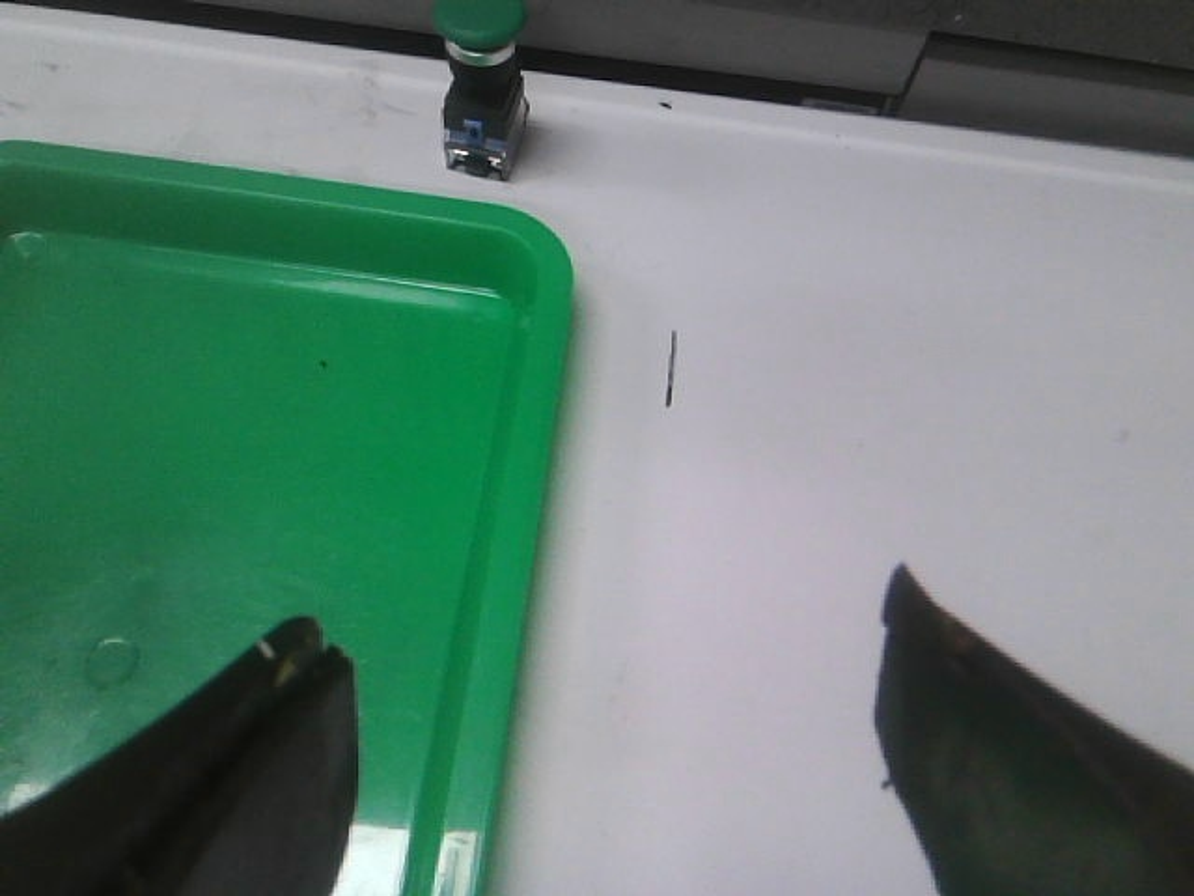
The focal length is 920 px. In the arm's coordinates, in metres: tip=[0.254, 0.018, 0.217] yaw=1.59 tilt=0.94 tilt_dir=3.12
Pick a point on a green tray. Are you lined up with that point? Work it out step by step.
Green tray: at (280, 387)
Where the gripper would land if it went straight down: (583, 884)
Offset right in the image ≈ -0.117 m
Offset up in the image ≈ 0.173 m
Image right, in the arm's axes = (cos(yaw), sin(yaw)) = (cos(1.59), sin(1.59)) = (-0.019, 1.000)
Image up, in the arm's axes = (-sin(yaw), cos(yaw)) = (-1.000, -0.019)
Move = offset right × image right + offset up × image up = -0.117 × (-0.019, 1.000) + 0.173 × (-1.000, -0.019) = (-0.171, -0.120) m
Goal = tip + move = (0.254, 0.018) + (-0.171, -0.120) = (0.083, -0.102) m
Length of the move = √((-0.171)² + (-0.120)²) = 0.209 m
Lined up (within 0.02 m)? 0.209 ≥ 0.02, so no
